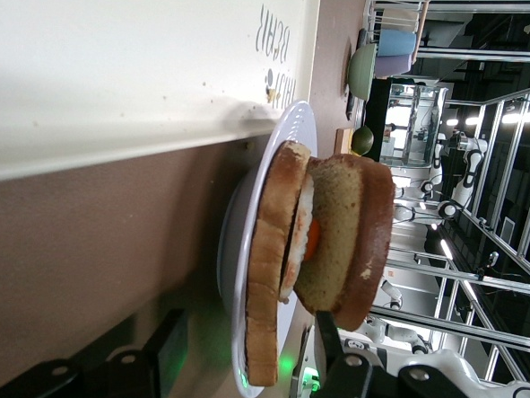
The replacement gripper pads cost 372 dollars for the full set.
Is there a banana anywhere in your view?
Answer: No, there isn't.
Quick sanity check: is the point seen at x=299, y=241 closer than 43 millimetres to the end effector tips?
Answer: nope
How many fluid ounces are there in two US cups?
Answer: 16 fluid ounces
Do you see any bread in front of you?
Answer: Yes, there are slices of bread in view.
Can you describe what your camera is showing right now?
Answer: A sandwich with its top slice of bread tilted open sits on a white plate on a brown surface, beside a white board with printed lettering, with robot arms and metal framing in the background.
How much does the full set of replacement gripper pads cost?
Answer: 372 dollars
